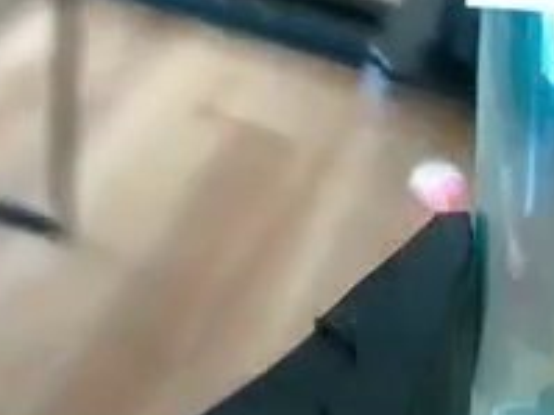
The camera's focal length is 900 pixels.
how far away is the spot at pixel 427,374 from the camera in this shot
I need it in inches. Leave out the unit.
2.6
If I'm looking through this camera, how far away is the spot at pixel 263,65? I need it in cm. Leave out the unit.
59.2
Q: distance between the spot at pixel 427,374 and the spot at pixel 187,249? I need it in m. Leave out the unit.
0.398
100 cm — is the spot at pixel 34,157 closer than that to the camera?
Yep.
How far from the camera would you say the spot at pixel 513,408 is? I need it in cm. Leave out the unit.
9.7
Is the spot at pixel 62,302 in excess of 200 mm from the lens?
Yep.
